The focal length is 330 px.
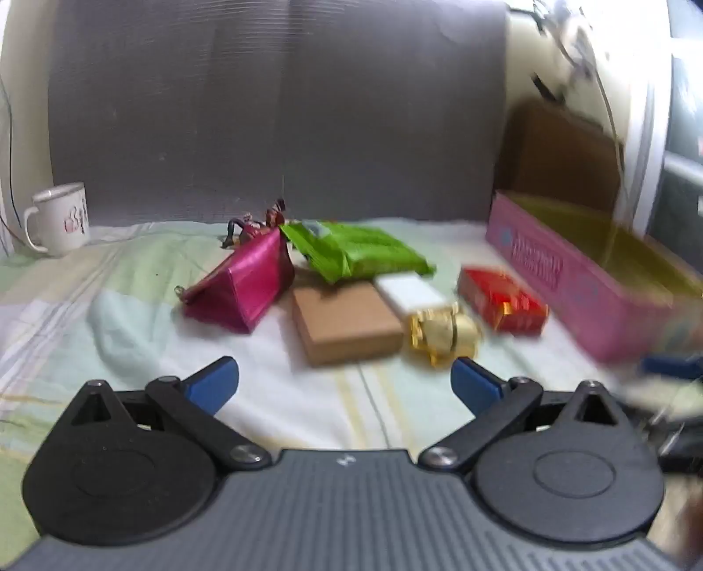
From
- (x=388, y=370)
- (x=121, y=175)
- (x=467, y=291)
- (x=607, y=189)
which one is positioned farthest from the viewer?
(x=607, y=189)

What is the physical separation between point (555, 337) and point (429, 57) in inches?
16.88

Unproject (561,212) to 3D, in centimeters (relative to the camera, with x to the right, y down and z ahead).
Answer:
(41.8, -14.6, 51.3)

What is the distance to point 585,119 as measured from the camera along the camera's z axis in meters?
0.443

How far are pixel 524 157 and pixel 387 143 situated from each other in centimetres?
25.6

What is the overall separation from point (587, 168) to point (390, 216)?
1.399 feet

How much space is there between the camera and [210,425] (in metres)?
0.071

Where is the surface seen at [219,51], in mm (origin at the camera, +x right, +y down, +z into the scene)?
(-180, -347, 360)

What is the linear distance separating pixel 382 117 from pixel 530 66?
0.302 meters

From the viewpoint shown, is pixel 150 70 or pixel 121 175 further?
pixel 121 175

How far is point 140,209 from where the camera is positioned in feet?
1.448

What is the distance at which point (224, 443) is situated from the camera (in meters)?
0.064

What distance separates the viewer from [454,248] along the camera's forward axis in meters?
0.512

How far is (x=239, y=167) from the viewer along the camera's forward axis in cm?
44.3

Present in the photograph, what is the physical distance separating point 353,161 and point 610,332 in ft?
1.337

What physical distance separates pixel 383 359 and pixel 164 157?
1.405ft

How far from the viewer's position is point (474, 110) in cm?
43.8

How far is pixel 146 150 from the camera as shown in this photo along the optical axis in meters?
0.405

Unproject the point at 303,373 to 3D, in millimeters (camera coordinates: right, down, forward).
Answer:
(-29, 61, 234)

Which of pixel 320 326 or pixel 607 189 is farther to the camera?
pixel 607 189

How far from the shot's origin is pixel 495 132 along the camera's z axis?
45.8 centimetres

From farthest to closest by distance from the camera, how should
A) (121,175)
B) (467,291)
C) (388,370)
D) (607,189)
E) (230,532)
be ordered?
1. (607,189)
2. (121,175)
3. (467,291)
4. (388,370)
5. (230,532)

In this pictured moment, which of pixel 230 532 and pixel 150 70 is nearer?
pixel 230 532
